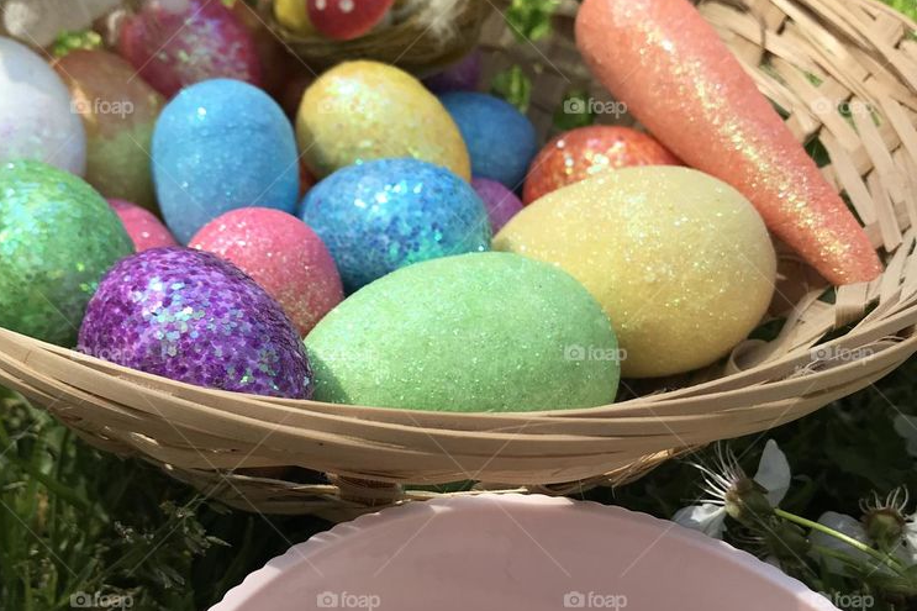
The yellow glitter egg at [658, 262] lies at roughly 37.9 centimeters from the camera.
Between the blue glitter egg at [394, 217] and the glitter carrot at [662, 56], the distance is 8.0 centimeters.
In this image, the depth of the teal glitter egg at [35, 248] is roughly 36.6 centimeters.
